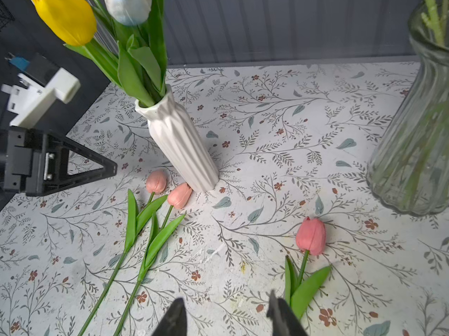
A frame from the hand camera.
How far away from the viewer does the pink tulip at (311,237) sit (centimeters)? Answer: It's roughly 29.8 cm from the lens.
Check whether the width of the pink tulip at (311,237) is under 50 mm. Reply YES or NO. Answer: YES
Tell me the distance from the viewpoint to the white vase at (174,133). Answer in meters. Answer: Maybe 0.321 m.
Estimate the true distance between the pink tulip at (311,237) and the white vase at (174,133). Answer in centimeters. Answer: Approximately 21.7 cm.
